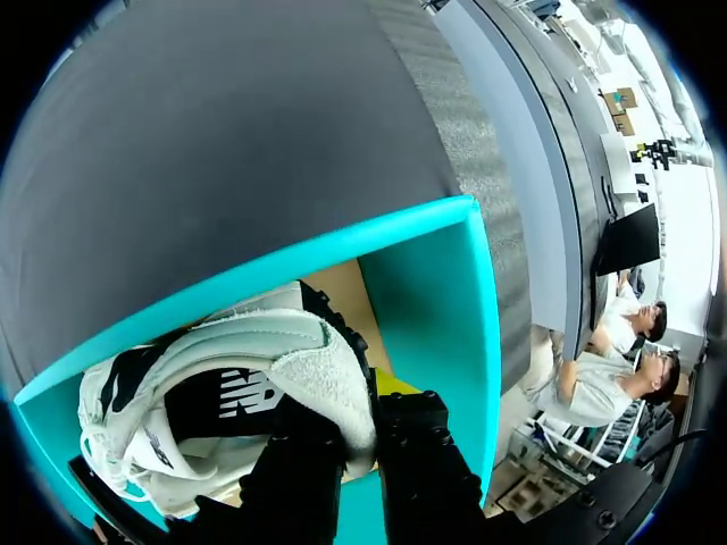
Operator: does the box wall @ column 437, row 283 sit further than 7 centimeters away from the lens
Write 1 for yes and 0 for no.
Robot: 1
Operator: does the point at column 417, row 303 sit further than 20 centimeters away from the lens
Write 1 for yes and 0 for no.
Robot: 0
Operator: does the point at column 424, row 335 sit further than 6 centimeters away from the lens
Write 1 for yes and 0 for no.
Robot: 1
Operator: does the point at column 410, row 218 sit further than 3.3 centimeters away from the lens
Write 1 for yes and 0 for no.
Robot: 1
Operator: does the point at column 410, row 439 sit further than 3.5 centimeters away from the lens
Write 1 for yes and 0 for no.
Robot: 1
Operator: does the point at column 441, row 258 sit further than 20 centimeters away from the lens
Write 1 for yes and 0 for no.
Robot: 0
